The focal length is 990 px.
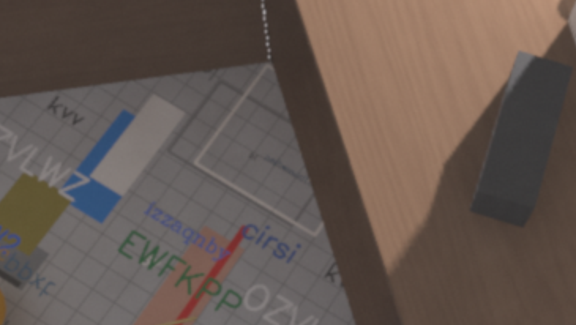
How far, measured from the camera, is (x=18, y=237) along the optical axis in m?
0.99

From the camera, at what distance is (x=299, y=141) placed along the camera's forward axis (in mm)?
1006

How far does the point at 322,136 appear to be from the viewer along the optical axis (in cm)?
100.8

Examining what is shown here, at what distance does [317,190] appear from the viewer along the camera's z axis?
98.6 cm

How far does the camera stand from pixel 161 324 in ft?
3.12

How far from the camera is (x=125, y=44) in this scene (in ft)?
3.23

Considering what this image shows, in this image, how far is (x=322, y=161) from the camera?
1.00 meters

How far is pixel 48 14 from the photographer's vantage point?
920mm

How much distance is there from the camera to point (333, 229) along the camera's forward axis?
970 millimetres
